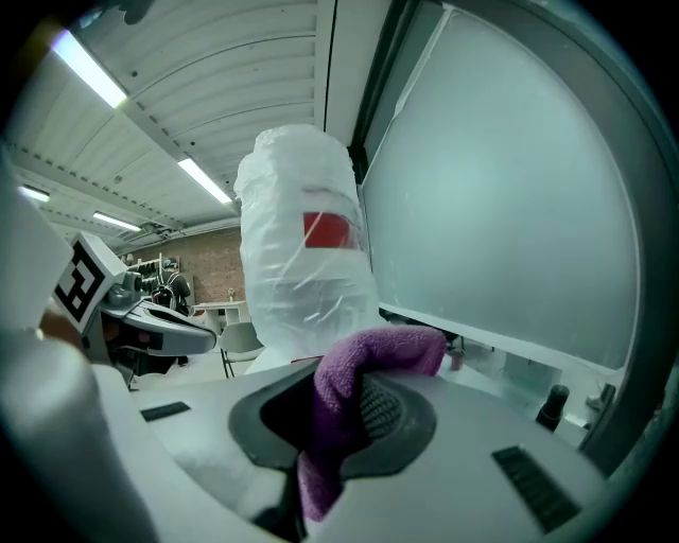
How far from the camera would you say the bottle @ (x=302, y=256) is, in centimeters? approximately 21.9 cm
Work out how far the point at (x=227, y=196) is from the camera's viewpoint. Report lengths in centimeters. approximately 206.9 cm
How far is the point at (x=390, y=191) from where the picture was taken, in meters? approximately 0.988 m
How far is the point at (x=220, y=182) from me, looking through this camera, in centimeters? approximately 208.5 cm
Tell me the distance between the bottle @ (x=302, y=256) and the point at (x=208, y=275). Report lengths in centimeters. approximately 418.5 cm
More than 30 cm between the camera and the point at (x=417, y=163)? yep
